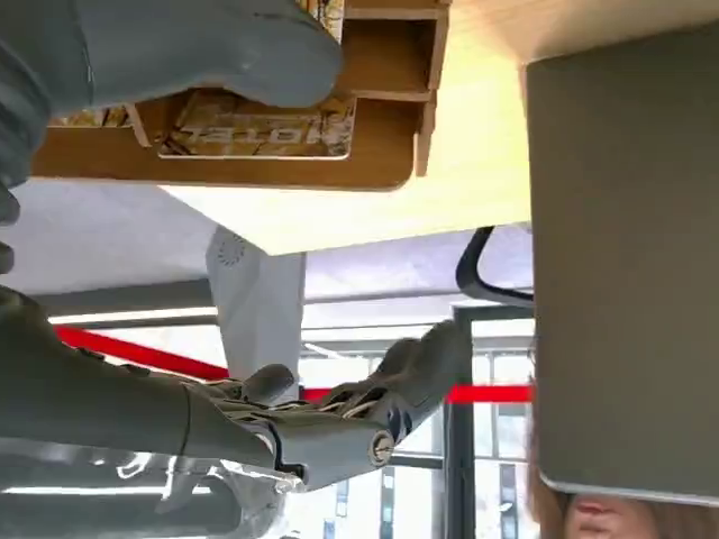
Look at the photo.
> What's the 3D distance the card at pixel (256,126) to the spot at pixel (679,170)? Use centimeters. Roughly is fine.
Approx. 18 cm
> Give the depth of the spot at pixel (369,61) relative to the camera. Use centimeters. Roughly is fine.
Approx. 16 cm
> How far does the camera sit from the card at pixel (256,126)? Use centimeters. Roughly is fine.
Approx. 15 cm
> Need to know the nearer one: the spot at pixel (508,491) or the spot at pixel (583,110).
The spot at pixel (583,110)
> which one closer to camera, the spot at pixel (679,170) or the spot at pixel (495,468)?
The spot at pixel (679,170)
> Which sits further from the lens, the spot at pixel (511,266) or the spot at pixel (560,172)?
The spot at pixel (511,266)
> How long would a straight line from the spot at pixel (508,491) to the spot at pixel (560,172) be? Use centimeters. Roughly is fine.
Approx. 349 cm
